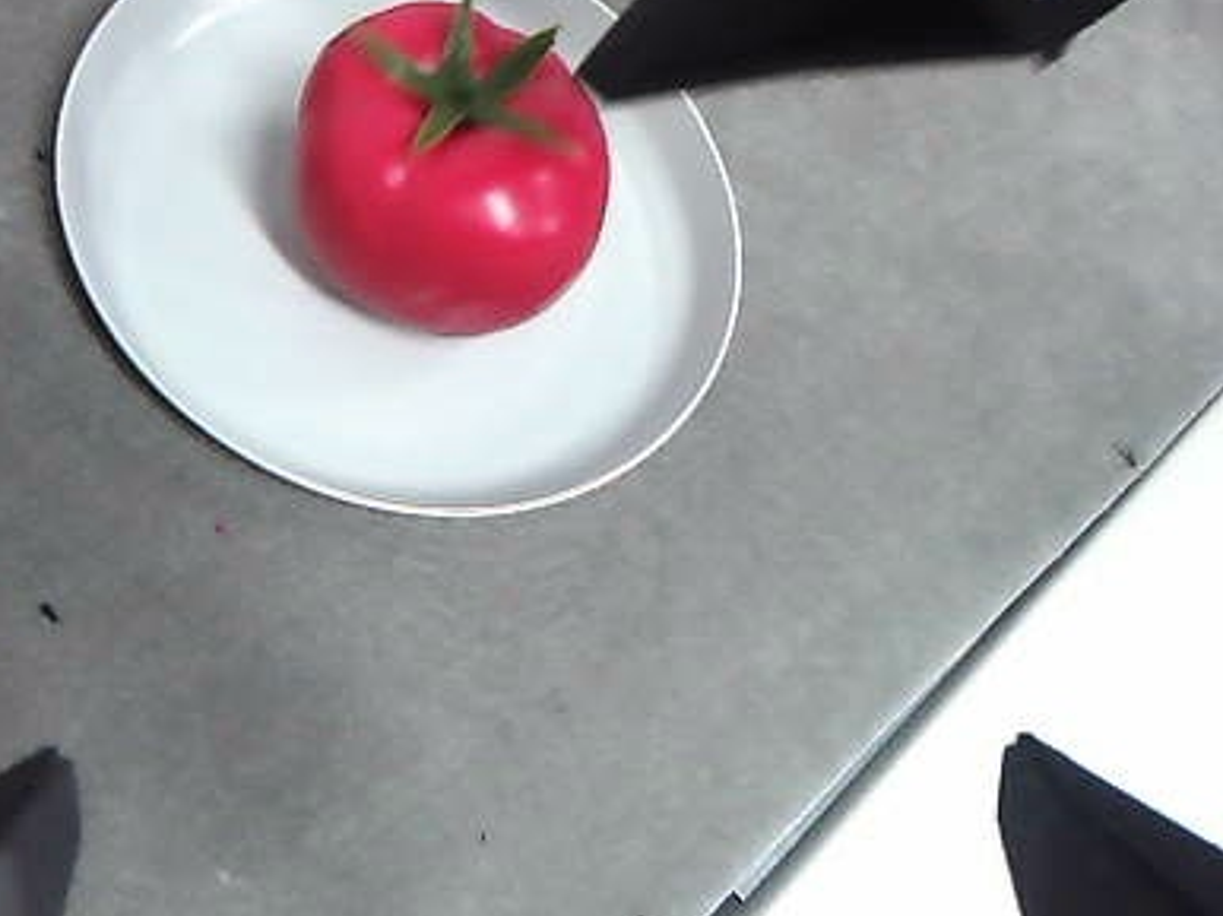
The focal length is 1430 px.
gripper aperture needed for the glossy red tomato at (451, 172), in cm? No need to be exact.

I'd say 8 cm.

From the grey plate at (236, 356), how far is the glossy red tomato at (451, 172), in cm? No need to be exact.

Estimated: 7 cm.

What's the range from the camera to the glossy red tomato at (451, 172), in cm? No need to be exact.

About 34 cm.

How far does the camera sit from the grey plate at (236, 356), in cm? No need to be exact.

36 cm or so.

